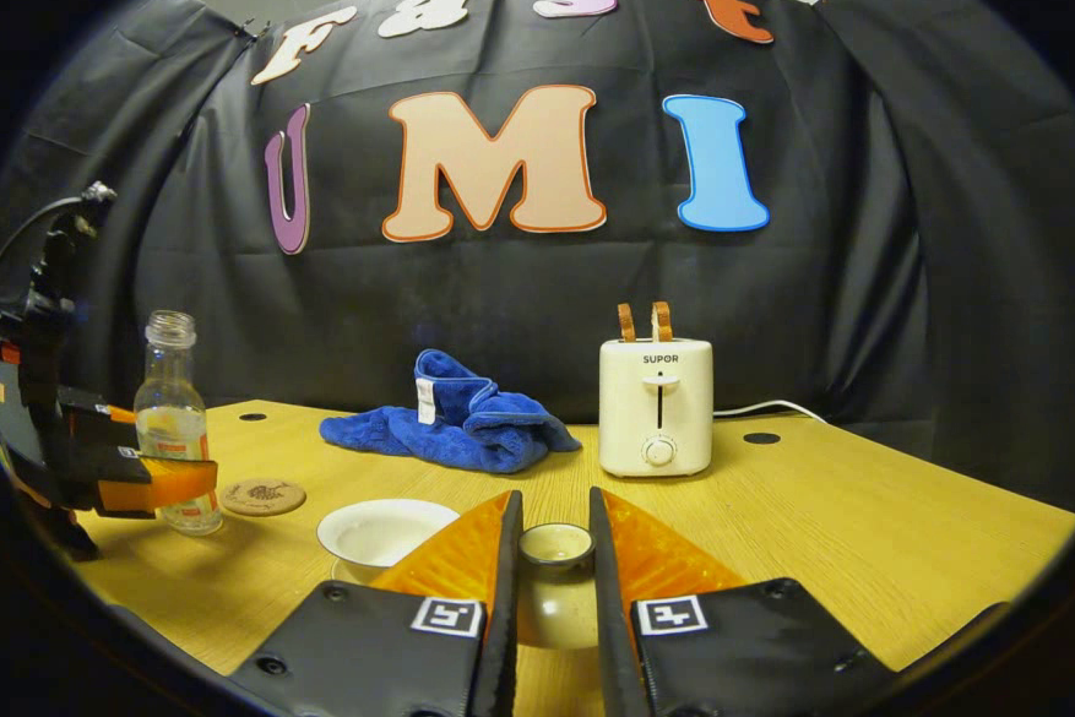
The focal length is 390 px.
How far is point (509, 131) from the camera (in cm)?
61.6
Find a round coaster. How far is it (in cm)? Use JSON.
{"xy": [261, 495], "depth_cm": 27.2}
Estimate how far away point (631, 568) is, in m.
0.086
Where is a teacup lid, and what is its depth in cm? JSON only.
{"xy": [557, 597], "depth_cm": 8.9}
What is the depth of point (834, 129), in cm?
55.4
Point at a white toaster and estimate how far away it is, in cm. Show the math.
Pixel: (652, 406)
Edge pixels: (598, 407), (712, 407)
Size in pixels = 712 - 598 = 114 px
Actual size ≈ 12.2 cm
Depth = focal length × actual size / size in pixels = 390 × 12.2 / 114 = 41.7 cm
